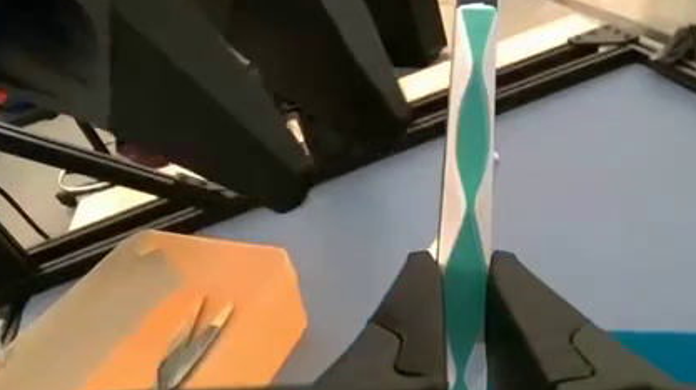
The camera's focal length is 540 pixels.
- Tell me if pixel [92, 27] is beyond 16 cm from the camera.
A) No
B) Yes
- A
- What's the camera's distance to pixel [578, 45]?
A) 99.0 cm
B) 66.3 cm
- B
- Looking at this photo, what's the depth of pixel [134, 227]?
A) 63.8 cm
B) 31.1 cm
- A
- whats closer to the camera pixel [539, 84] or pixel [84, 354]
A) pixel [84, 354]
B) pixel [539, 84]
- A
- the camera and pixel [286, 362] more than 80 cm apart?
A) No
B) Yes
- A
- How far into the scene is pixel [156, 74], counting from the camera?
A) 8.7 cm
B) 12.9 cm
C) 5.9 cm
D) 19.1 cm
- A
